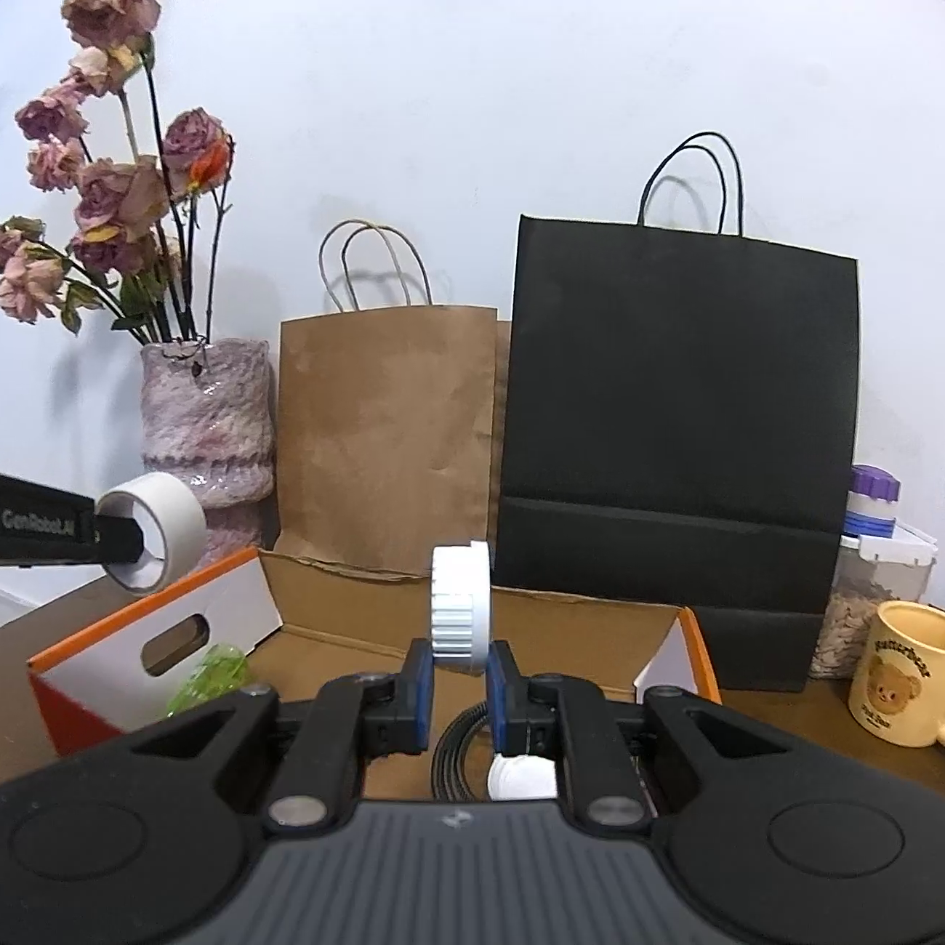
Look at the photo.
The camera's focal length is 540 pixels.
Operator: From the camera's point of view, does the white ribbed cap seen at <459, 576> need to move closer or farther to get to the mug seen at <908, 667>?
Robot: farther
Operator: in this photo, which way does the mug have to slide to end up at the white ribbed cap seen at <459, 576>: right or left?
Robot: left
